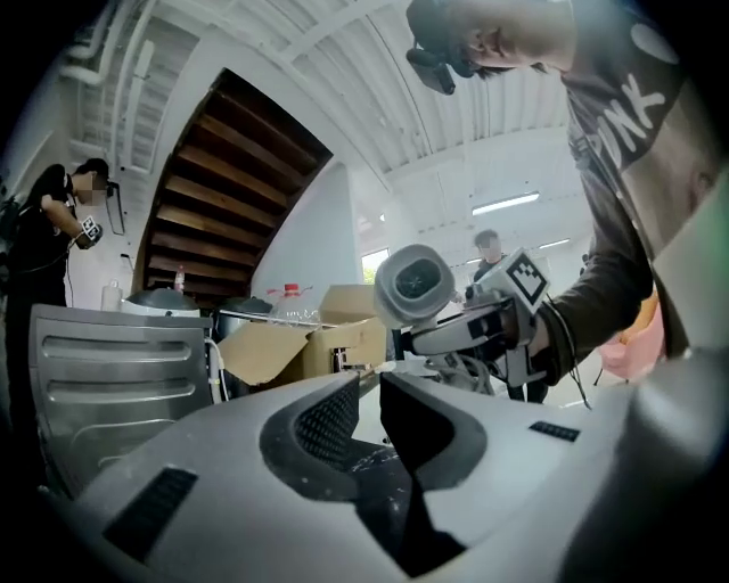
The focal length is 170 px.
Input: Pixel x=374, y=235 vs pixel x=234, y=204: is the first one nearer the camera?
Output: no
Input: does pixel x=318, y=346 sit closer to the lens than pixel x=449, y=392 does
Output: no
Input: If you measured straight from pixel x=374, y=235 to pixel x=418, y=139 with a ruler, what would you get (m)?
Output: ~1.38m
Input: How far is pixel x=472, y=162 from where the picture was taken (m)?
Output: ~1.72m
